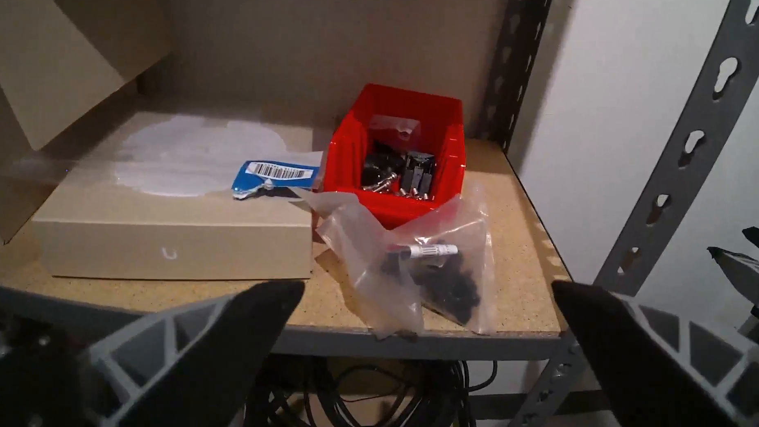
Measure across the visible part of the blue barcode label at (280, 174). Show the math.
Actual size ≈ 6.0 cm
Opposite edges: (232, 181), (317, 170)
Apparent size = √((317 - 232)² + (181 - 170)²) = 86 px
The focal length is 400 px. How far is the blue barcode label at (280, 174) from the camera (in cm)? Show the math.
Depth = focal length · actual size / apparent size = 400 · 6.0 / 86 = 27.9 cm
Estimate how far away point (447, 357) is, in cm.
26.8
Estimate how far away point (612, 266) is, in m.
0.232
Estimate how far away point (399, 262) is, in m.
0.221
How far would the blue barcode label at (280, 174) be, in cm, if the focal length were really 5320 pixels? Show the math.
Depth = focal length · actual size / apparent size = 5320 · 6.0 / 86 = 371.2 cm
